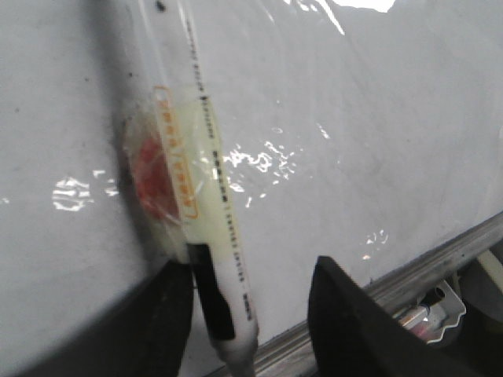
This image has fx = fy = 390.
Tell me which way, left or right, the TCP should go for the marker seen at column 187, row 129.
left
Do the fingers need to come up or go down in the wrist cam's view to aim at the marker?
up
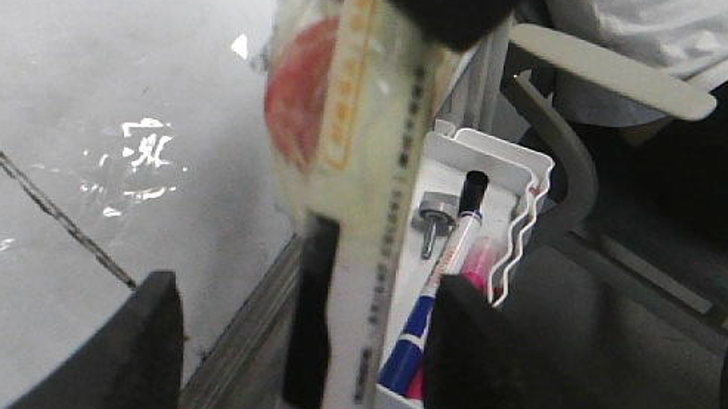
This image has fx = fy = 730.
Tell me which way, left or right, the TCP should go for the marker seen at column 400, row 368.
right
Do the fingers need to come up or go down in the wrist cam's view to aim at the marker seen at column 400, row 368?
down
